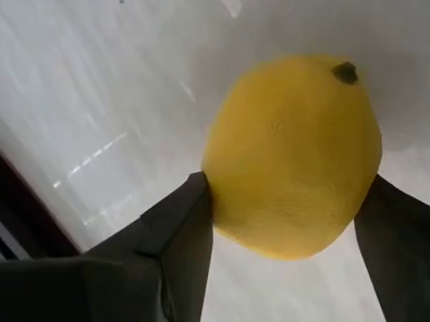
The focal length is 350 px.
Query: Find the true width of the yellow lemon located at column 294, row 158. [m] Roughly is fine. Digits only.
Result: 0.05
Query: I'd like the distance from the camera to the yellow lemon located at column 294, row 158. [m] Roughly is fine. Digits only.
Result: 0.09
